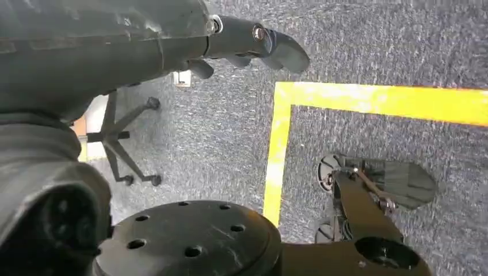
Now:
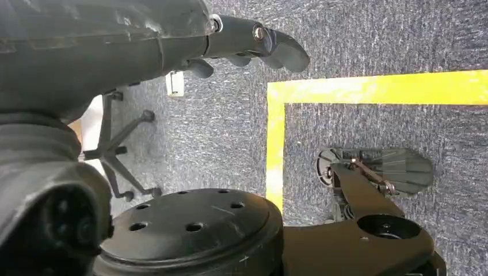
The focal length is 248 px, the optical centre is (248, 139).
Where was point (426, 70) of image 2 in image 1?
[439, 85]
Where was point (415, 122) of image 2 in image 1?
[422, 137]
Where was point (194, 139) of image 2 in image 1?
[197, 131]
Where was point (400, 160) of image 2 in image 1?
[403, 174]
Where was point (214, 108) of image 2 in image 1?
[220, 102]
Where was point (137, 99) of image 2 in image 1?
[143, 85]
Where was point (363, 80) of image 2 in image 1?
[374, 89]
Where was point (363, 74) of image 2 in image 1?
[374, 83]
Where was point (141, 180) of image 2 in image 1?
[142, 166]
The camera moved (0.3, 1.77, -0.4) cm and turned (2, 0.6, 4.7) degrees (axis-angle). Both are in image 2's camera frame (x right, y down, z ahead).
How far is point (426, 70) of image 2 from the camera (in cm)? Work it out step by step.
In image 1: (439, 85)
Lens distortion: small
Without the rotation = (439, 85) rotated by (-2, -0.6, -4.7) degrees = (429, 79)
Parallax in y = 79 − 70 = 9 px, too small to triangulate
Depth by eye ≈ 44.1 cm
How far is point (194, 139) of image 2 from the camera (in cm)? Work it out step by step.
In image 1: (197, 131)
Lens distortion: small
Without the rotation = (197, 131) rotated by (-2, -0.6, -4.7) degrees = (194, 144)
Parallax in y = 144 − 139 = 5 px, too small to triangulate
Depth by eye ≈ 93.2 cm
